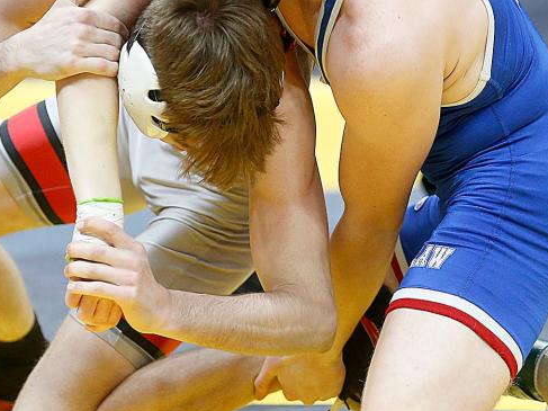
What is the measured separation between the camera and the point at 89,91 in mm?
5653

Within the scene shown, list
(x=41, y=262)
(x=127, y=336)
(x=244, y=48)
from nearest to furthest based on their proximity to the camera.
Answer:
(x=244, y=48) → (x=127, y=336) → (x=41, y=262)

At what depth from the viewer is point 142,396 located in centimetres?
613

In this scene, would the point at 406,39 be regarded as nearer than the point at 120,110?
Yes

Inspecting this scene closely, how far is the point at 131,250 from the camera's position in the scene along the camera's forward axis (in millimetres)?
5330

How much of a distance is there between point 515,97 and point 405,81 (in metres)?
0.56

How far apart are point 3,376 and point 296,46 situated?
1.29 meters

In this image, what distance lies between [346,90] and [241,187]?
0.81 metres

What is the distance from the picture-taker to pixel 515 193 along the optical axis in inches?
226

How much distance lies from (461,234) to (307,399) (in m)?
0.48

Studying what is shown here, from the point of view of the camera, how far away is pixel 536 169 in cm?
576

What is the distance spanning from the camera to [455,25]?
5450 mm

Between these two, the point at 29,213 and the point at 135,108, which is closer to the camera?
the point at 135,108

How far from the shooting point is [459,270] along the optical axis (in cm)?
559

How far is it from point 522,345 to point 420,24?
1.98 ft

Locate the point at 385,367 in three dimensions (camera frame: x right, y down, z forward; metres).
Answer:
(0.18, 0.26, 5.44)

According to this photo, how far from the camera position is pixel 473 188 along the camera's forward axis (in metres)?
5.77

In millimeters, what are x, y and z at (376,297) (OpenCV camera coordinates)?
(189, 171, 6301)

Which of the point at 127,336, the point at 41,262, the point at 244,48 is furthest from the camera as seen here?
the point at 41,262

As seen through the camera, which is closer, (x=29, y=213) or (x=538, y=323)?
(x=538, y=323)

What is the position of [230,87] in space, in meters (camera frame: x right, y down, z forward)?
(-0.07, -0.18, 5.25)

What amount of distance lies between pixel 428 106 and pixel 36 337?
1877mm

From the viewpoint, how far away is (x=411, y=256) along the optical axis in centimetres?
629
